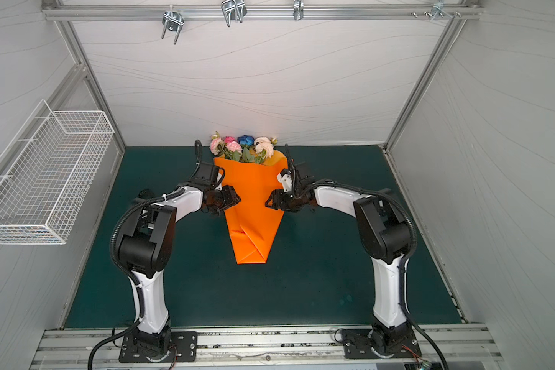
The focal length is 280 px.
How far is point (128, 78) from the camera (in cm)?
101.1
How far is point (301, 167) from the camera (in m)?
0.855
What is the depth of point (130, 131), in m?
1.206
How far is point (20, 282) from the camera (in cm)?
69.5
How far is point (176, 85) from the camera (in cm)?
103.2
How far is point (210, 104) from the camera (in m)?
1.093
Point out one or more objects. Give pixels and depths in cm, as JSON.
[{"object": "small metal bracket", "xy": [298, 10], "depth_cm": 80.3}, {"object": "white wire basket", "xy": [36, 191], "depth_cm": 69.6}, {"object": "right metal bolt clamp", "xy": [437, 9], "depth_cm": 78.4}, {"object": "aluminium front rail", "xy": [56, 347], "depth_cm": 76.3}, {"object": "aluminium top crossbar", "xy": [51, 13], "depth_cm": 79.1}]
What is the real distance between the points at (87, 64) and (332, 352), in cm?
115.6
